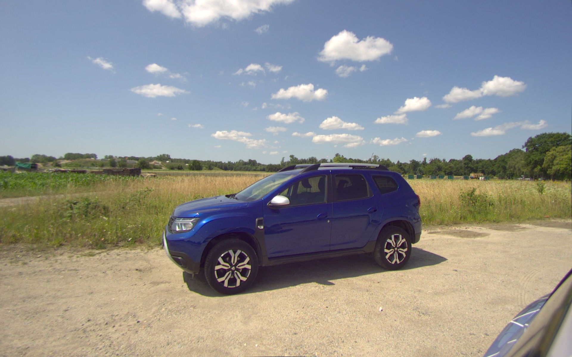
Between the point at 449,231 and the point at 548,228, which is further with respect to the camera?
the point at 548,228

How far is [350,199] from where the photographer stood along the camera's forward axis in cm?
453

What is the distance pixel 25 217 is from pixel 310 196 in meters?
6.51

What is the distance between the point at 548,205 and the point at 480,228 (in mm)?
5733

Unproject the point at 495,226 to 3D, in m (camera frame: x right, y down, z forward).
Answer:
(6.62, 1.55, 9.17)

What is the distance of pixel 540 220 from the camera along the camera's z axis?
10.4m

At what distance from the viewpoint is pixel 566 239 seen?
23.6 ft

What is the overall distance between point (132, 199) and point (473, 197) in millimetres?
12108

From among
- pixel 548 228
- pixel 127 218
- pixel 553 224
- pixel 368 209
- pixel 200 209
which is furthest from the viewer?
pixel 553 224

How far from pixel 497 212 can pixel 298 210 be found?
32.9ft

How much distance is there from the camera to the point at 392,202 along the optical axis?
15.6 feet

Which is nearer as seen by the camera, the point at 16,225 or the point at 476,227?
the point at 16,225

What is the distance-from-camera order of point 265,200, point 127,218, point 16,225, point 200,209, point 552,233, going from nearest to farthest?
point 200,209, point 265,200, point 16,225, point 127,218, point 552,233

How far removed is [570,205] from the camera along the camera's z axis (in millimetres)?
12219

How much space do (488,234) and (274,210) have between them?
270 inches

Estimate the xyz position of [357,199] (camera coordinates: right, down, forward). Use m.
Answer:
(1.15, 0.36, 4.54)

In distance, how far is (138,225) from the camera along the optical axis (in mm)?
6550

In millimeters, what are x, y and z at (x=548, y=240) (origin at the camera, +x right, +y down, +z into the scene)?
(6368, 1505, 7058)

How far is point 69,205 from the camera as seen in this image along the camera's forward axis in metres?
7.34

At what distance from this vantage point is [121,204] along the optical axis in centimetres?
839

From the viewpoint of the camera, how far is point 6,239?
18.1 feet

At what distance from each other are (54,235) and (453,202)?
11.8 m

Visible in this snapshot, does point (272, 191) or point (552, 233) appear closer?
point (272, 191)
